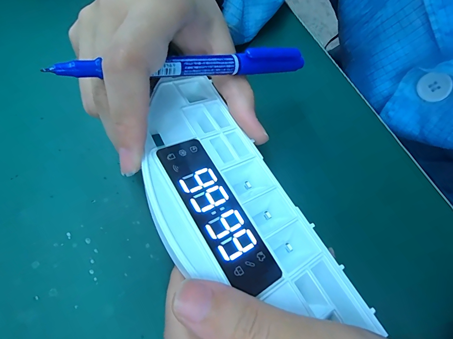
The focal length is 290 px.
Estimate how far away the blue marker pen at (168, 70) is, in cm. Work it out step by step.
Edges: (42, 68), (303, 58)
Physical span parallel to the image plane: about 12.9 cm
Span in the image = sqrt((303 - 42)^2 + (68 - 58)^2) = 261 px
Depth = focal length * physical span / span in the image = 290 * 12.9 / 261 = 14.3 cm
